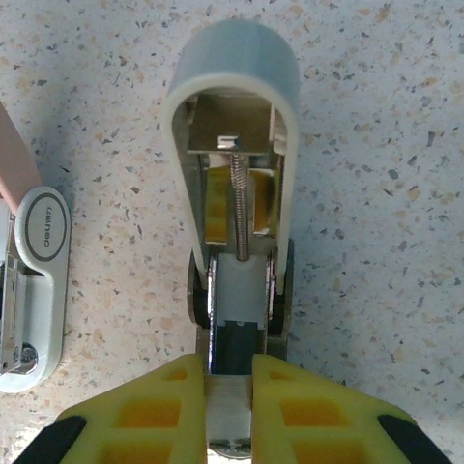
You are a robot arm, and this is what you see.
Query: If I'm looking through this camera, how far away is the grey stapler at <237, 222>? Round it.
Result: 8 cm
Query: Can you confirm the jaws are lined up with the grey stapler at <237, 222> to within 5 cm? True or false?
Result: true
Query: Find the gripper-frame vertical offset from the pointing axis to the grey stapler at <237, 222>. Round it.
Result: up 4 cm
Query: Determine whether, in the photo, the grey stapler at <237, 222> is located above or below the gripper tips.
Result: above
